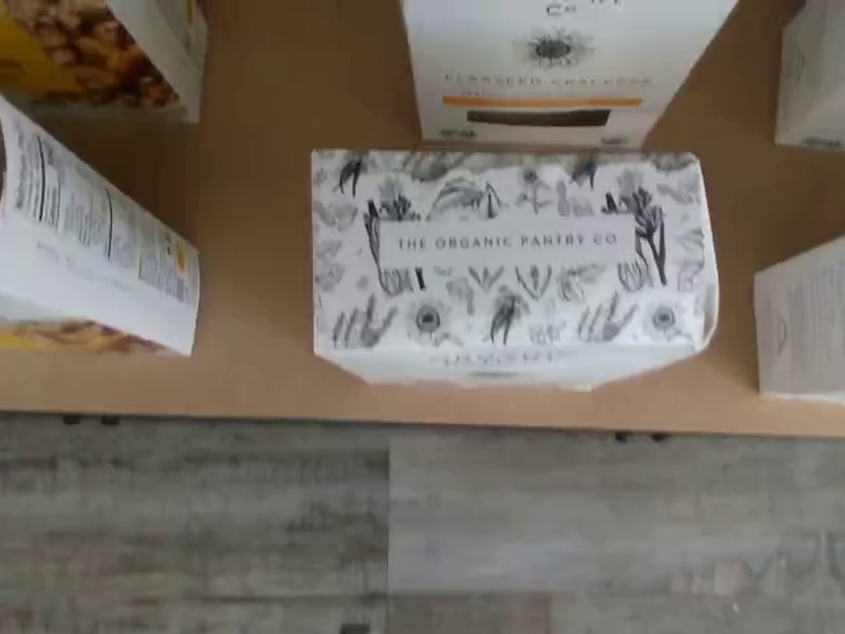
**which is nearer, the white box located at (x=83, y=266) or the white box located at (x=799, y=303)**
the white box located at (x=83, y=266)

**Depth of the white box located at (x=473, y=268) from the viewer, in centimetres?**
approx. 23.9 centimetres

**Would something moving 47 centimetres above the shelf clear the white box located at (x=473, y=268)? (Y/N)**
Y

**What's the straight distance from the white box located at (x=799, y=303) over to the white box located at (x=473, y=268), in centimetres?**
approx. 20.4 centimetres

